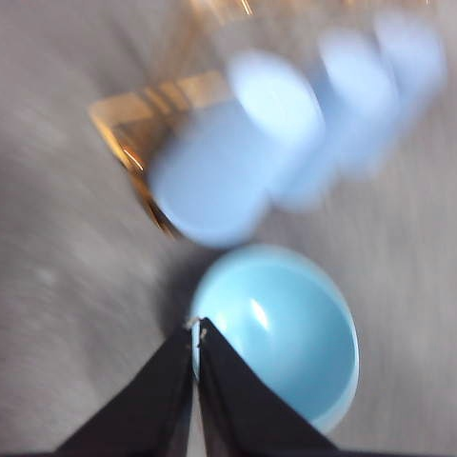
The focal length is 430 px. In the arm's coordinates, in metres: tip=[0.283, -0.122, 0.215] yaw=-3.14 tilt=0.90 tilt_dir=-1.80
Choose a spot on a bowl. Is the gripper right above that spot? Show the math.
Bowl: at (284, 328)
Going straight down, the gripper lands at: (118, 413)
Gap right in the picture ~ 0.122 m
Gap up in the picture ~ 0.063 m
Picture right, in the arm's axes = (cos(yaw), sin(yaw)) = (cos(-3.14), sin(-3.14)) = (-1.000, -0.002)
Picture up, in the arm's axes = (-sin(yaw), cos(yaw)) = (0.002, -1.000)
Move = gap right * picture right + gap up * picture up = 0.122 * (-1.000, -0.002) + 0.063 * (0.002, -1.000) = (-0.122, -0.063) m
Goal = tip + move = (0.283, -0.122) + (-0.122, -0.063) = (0.161, -0.185) m
Distance to move = sqrt((-0.122)**2 + (-0.063)**2) = 0.137 m
Lined up (within 0.02 m)? 0.137 >= 0.02, so no
